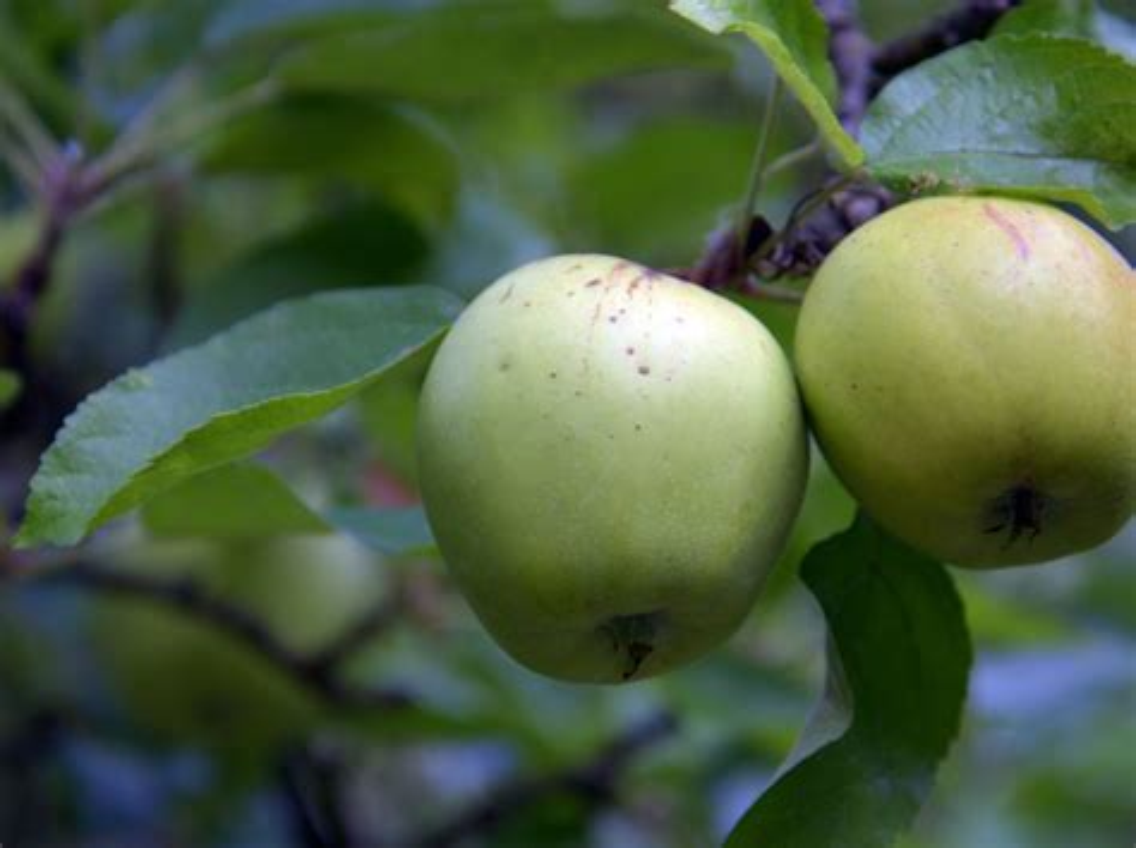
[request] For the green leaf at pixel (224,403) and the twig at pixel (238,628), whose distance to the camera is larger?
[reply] twig
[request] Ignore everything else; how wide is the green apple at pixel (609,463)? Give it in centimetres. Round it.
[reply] 6
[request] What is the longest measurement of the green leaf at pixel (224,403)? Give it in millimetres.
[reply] 79
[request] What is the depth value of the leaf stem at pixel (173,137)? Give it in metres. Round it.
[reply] 0.58
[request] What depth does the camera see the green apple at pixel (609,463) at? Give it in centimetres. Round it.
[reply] 39
